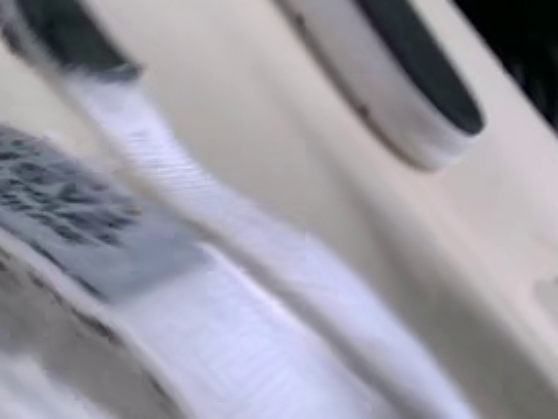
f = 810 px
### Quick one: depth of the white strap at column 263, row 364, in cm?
It's about 7.1 cm away.

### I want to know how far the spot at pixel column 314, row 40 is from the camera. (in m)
Maybe 0.352 m.

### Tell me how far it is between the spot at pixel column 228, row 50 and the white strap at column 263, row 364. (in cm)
It's about 22.5 cm.

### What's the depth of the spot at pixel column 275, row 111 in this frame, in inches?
Estimated at 11.2 in.

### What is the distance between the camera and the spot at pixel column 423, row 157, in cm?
About 35.6 cm from the camera.

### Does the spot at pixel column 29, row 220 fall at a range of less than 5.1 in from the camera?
yes

